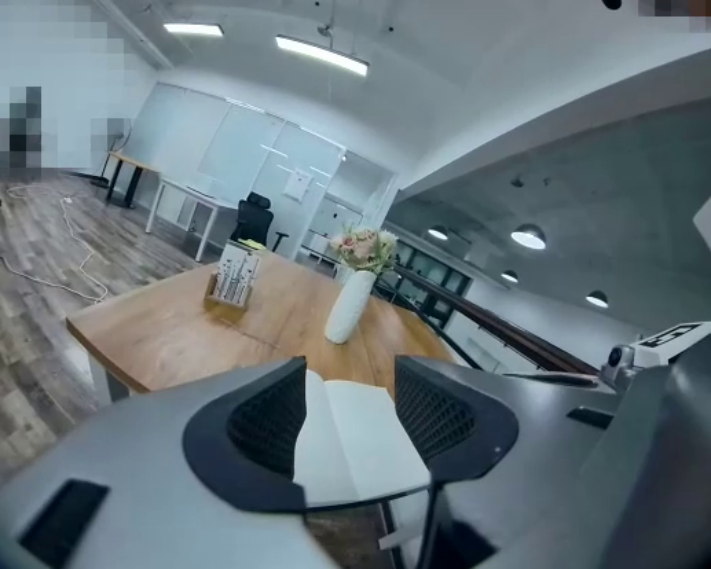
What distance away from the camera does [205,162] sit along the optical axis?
269.7cm

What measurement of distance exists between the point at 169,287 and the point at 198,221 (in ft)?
11.970

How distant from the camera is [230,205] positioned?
256.0 cm

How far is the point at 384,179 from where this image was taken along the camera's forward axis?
3.572m

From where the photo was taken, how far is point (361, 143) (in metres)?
3.036

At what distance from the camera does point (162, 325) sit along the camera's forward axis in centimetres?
27.8

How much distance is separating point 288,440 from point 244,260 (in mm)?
450

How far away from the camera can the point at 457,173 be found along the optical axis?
1.960 metres

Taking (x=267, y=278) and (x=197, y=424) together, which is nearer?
(x=197, y=424)

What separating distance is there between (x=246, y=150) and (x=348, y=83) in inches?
79.16

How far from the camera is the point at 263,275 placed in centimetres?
72.5

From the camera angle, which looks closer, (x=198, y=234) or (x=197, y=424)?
(x=197, y=424)

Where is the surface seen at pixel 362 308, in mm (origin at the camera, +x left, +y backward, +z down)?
(-17, -516, 60)

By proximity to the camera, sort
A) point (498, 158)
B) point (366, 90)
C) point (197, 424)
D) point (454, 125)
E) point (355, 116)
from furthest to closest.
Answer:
point (355, 116)
point (366, 90)
point (454, 125)
point (498, 158)
point (197, 424)

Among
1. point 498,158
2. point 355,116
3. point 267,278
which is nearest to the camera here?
point 267,278

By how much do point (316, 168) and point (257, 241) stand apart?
158.8 centimetres

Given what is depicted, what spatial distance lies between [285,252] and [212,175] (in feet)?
6.093

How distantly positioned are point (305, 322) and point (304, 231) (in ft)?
9.782

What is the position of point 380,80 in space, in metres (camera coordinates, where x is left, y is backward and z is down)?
(-0.379, -2.171, -2.944)

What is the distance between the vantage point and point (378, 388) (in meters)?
0.427

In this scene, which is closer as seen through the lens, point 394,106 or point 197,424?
point 197,424

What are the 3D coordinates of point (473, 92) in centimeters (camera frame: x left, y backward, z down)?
(-145.8, -168.2, -226.7)

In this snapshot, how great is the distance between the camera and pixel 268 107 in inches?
104.21
